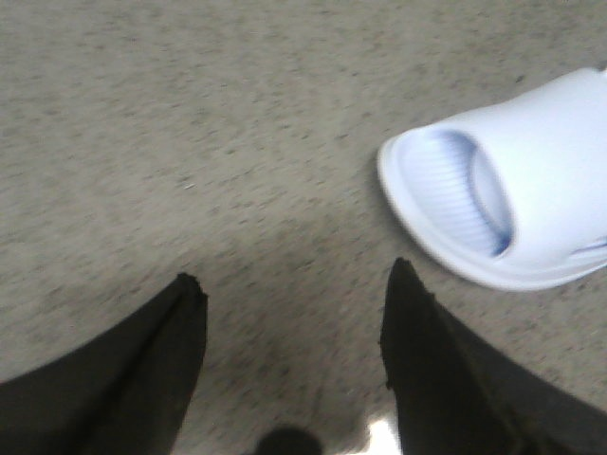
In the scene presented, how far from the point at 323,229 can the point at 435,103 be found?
110mm

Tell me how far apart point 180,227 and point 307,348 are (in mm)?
90

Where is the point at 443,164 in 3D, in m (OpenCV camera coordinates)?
(0.074, -0.022, 0.247)

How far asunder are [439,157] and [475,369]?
18.2 cm

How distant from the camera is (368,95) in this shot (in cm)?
28.6

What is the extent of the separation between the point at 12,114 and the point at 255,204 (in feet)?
0.474

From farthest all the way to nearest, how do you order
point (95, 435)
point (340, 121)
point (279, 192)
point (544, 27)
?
1. point (544, 27)
2. point (340, 121)
3. point (279, 192)
4. point (95, 435)

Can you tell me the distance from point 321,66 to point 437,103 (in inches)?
2.96

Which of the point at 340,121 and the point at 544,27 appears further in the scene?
the point at 544,27

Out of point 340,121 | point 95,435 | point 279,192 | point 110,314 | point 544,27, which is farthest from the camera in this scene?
point 544,27

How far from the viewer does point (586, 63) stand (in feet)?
1.016

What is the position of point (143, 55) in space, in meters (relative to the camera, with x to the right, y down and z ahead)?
(-0.097, -0.091, 0.283)

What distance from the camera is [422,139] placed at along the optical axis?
0.246 metres

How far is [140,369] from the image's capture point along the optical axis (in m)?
0.079

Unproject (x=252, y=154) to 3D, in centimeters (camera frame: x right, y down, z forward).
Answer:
(-2.9, -2.9, 26.5)

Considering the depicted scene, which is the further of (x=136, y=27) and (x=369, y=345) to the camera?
(x=136, y=27)

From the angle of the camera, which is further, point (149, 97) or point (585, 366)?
point (149, 97)

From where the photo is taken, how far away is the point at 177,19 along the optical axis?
0.294 m

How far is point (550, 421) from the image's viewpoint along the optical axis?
6.5 cm

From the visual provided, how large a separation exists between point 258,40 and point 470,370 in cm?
25.9

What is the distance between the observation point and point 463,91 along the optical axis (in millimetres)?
293

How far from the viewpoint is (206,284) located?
0.236 metres

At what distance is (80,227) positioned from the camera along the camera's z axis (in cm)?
24.1
